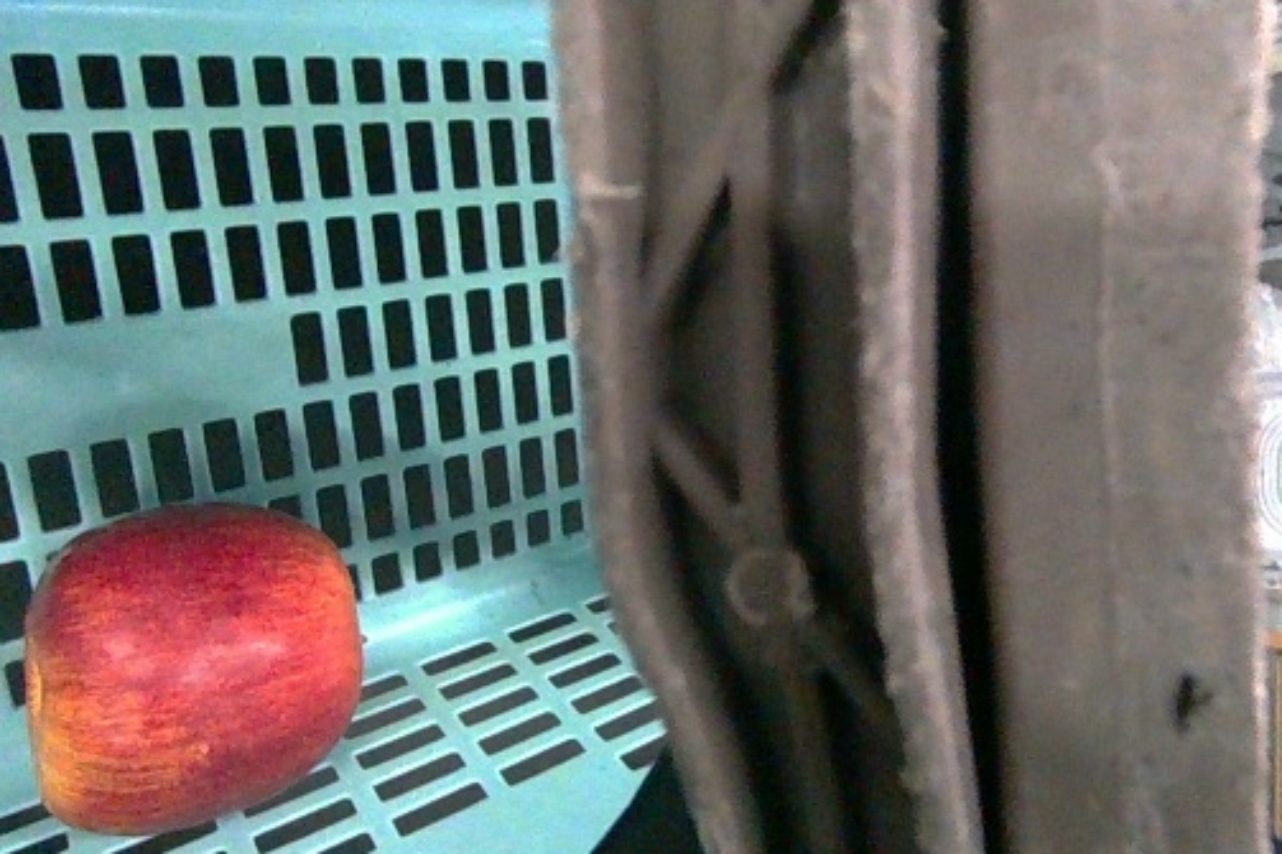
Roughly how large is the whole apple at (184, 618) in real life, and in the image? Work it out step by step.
Real span: about 6.9 cm
Endpoints: (168, 508), (215, 818)
Span in pixels = sqrt((215 - 168)^2 + (818 - 508)^2) = 314 px
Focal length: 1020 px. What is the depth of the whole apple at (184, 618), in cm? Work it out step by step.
Depth = focal length * real span / span in pixels = 1020 * 6.9 / 314 = 22.4 cm
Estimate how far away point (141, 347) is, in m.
0.258
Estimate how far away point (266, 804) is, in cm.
25.7
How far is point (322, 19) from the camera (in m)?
0.269
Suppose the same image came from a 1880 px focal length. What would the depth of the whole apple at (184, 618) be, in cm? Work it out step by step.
Depth = focal length * real span / span in pixels = 1880 * 6.9 / 314 = 41.3 cm
